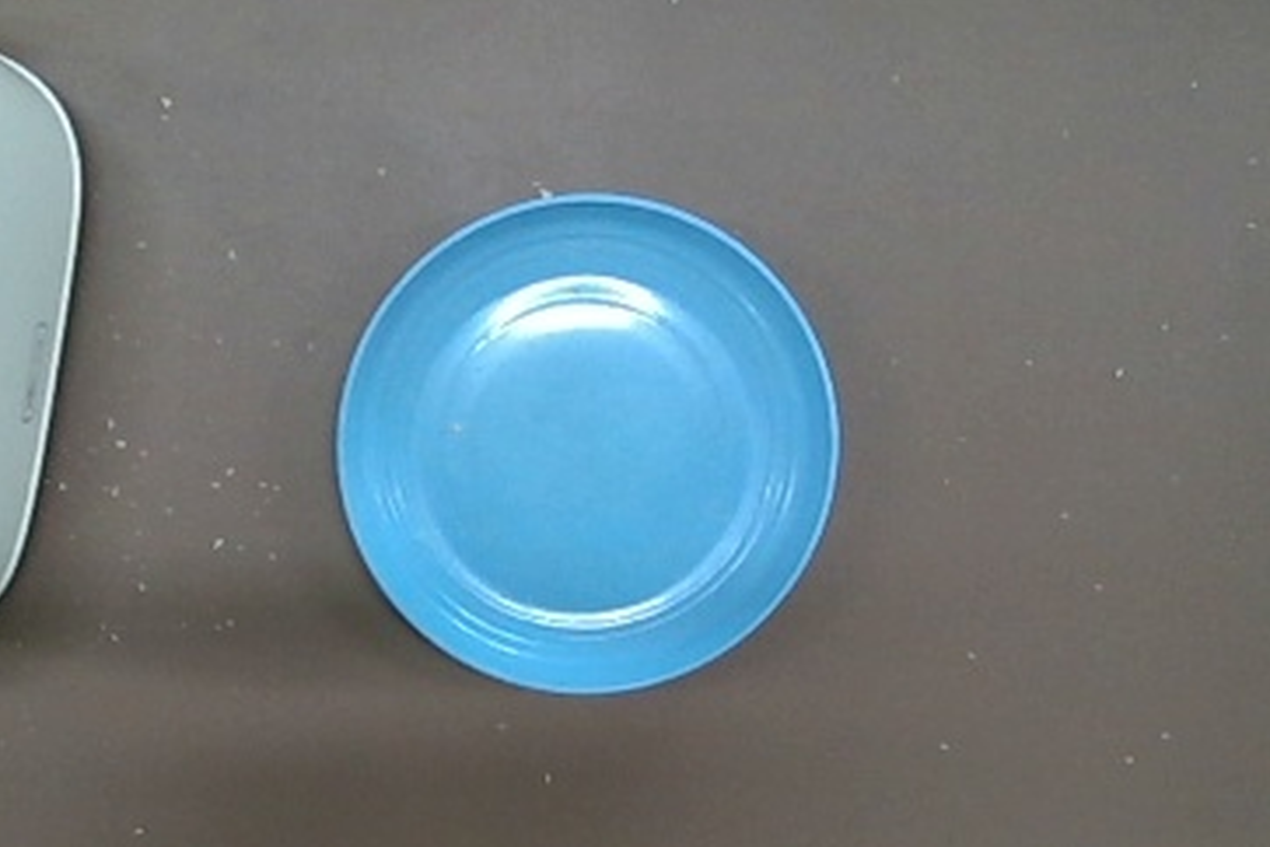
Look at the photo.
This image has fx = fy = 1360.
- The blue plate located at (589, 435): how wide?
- That'd be about 196 mm.
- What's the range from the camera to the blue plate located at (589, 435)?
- Looks like 552 mm.
